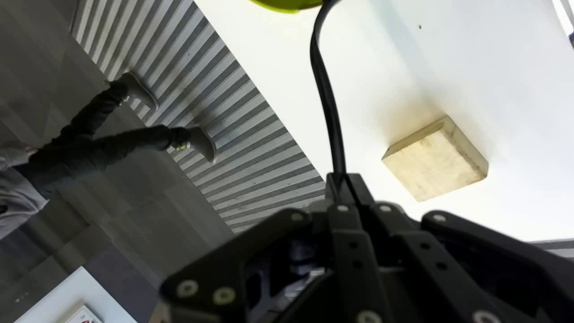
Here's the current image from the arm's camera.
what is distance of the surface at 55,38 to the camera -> Close to 220 centimetres.
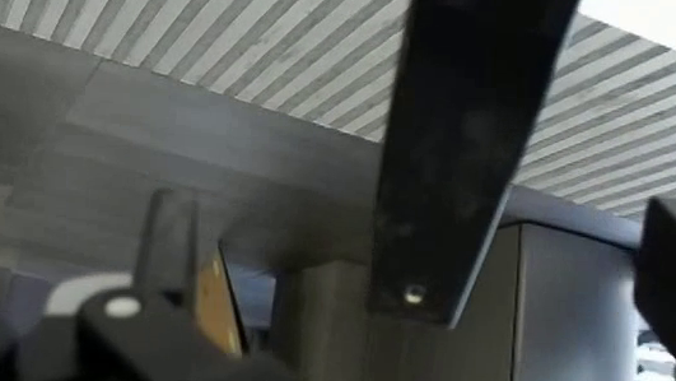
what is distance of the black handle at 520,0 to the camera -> Close to 11 centimetres.
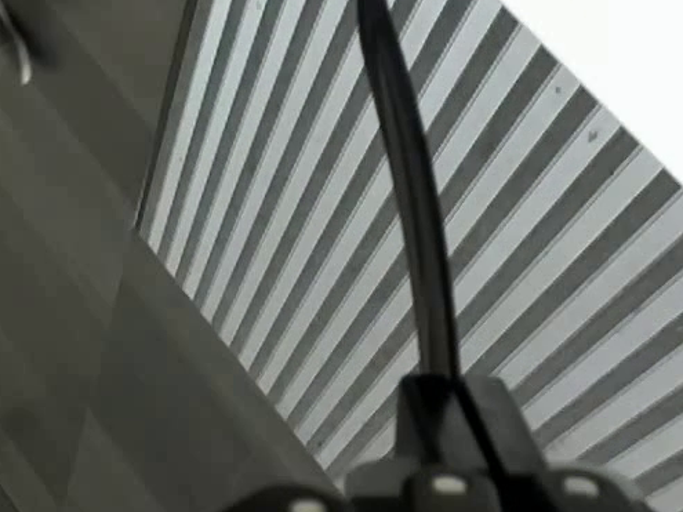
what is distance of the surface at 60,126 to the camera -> Close to 243 centimetres.
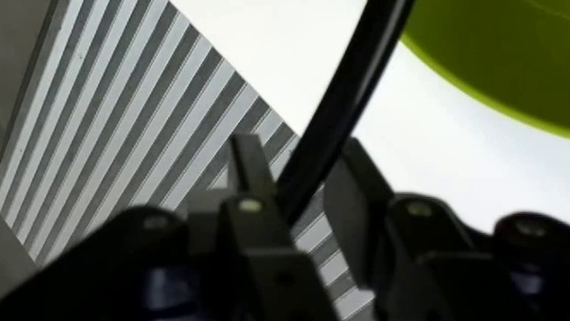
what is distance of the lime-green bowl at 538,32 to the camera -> Close to 24 centimetres.
